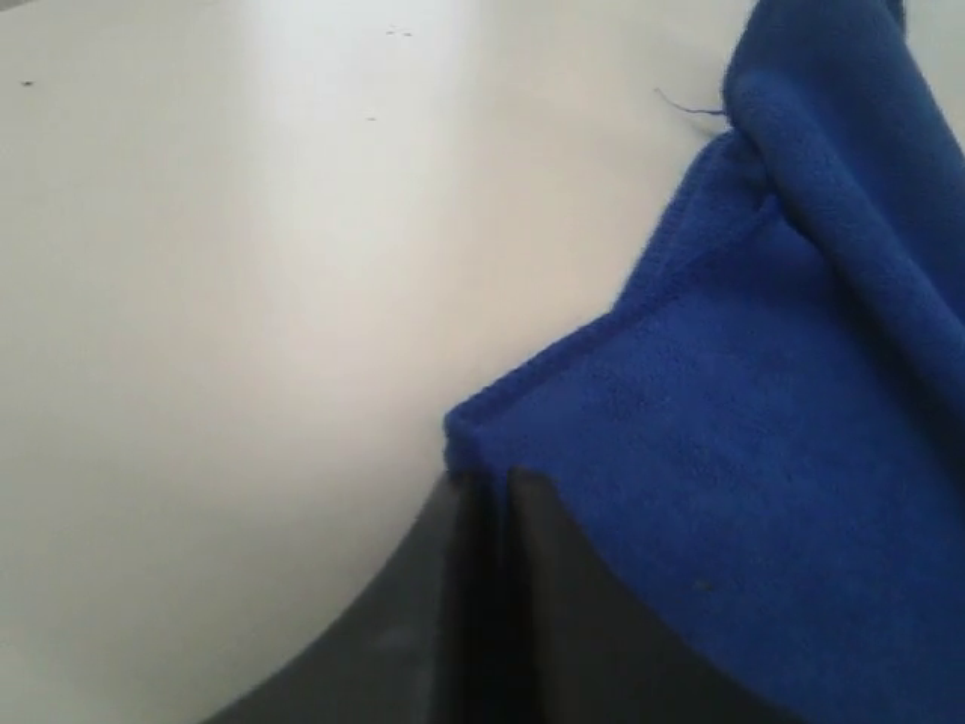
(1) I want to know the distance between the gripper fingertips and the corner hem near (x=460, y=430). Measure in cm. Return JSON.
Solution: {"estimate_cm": 3.8}
